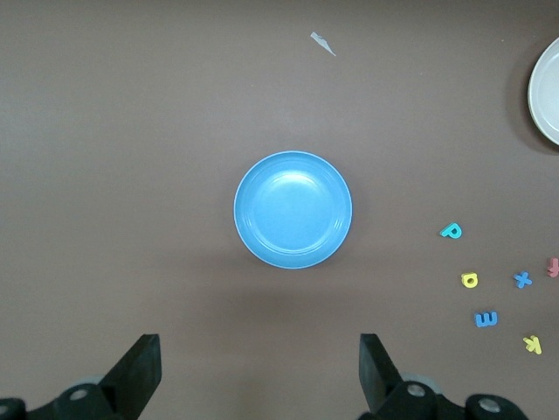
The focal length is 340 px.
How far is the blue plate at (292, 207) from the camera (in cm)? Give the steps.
True size: about 19.7 cm
Opposite edges: (293, 150), (293, 268)
Size in the image = 268 - 150 = 118 px
Distance from the camera = focal length * true size / size in the image = 340 * 19.7 / 118 = 56.8 cm
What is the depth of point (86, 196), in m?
0.596
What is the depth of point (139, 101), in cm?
57.7
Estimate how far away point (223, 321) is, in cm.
61.2
